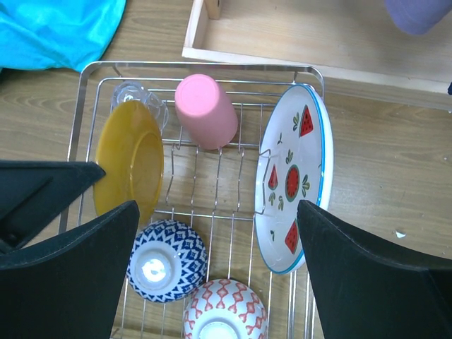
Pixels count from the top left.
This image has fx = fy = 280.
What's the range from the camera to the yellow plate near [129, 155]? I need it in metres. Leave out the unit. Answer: 0.26
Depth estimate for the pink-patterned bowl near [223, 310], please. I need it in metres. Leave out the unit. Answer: 0.34
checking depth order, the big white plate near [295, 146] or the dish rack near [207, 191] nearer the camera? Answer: big white plate
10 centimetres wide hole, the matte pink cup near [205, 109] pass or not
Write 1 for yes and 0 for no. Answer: 1
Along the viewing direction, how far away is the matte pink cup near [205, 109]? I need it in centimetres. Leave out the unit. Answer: 31
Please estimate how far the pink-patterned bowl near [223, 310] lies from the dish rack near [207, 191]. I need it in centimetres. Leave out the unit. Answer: 17
